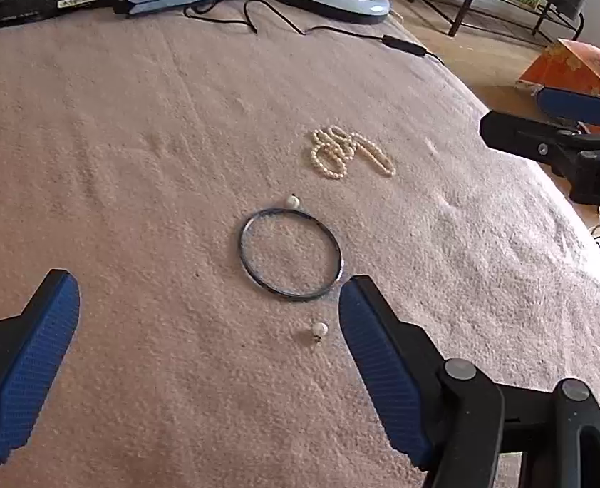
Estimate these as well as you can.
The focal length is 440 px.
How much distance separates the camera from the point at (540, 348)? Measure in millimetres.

Somewhere near 319mm.

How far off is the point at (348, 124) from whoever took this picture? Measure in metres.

Looks like 0.397m.

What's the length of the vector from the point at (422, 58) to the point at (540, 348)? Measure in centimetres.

approx 43.7cm

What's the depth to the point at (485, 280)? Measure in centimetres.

About 34.0cm from the camera.

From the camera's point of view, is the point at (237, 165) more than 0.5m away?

nope

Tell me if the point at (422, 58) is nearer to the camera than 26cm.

nope

